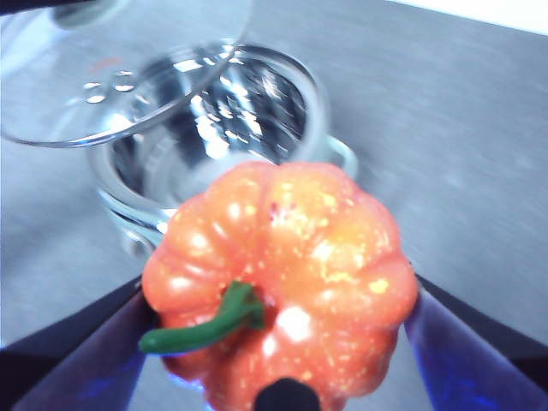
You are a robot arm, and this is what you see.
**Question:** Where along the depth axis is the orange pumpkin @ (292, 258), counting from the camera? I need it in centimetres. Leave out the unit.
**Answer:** 8.8

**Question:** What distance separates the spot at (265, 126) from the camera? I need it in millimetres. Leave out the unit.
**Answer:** 474

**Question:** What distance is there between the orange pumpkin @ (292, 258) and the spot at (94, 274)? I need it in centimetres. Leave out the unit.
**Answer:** 42.9

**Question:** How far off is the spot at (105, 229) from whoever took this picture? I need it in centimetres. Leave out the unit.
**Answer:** 48.6

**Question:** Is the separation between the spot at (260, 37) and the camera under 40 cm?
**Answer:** nope

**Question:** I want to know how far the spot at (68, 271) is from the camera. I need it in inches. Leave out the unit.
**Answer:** 18.0

